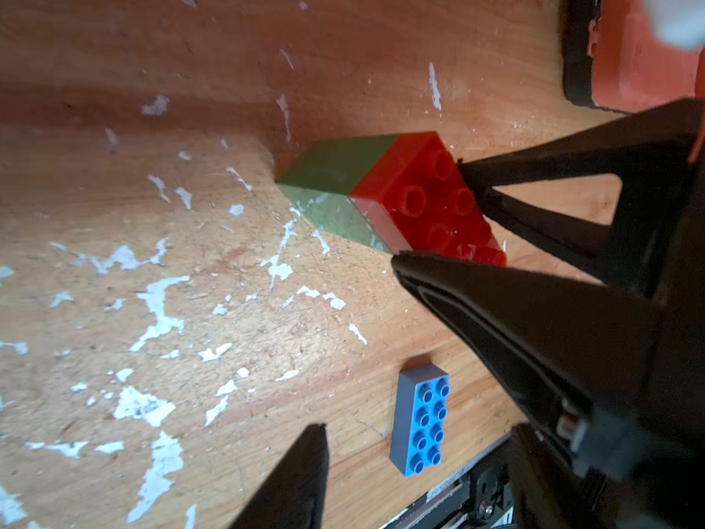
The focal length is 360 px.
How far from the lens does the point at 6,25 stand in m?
0.136

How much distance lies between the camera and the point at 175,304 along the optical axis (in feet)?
0.582

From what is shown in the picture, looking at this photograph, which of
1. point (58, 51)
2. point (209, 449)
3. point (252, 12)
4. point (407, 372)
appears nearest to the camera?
point (58, 51)

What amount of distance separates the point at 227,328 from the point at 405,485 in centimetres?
18.4

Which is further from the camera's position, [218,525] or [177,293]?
[218,525]

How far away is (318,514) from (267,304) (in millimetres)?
114

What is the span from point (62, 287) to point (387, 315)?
0.156 meters

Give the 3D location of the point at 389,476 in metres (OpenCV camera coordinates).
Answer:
(0.029, 0.143, 0.267)

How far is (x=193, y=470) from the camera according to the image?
19.7cm

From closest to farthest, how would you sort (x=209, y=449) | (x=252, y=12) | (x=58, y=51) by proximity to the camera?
(x=58, y=51), (x=252, y=12), (x=209, y=449)

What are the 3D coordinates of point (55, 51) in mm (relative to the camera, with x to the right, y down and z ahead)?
(-102, -71, 142)

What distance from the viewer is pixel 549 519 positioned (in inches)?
2.53

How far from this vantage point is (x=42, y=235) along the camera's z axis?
152mm

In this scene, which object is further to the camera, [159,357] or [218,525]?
[218,525]

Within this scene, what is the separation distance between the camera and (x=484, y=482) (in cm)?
32.6

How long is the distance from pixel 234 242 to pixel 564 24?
31.4 centimetres

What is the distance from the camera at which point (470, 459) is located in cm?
31.7

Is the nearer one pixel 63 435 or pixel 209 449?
pixel 63 435

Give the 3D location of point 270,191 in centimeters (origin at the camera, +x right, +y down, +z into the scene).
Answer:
(-3.9, -3.5, 18.6)

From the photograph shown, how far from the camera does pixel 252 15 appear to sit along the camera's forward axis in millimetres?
166

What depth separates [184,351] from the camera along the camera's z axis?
18.4cm

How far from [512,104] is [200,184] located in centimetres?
22.8

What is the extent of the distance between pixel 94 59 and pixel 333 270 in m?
0.130
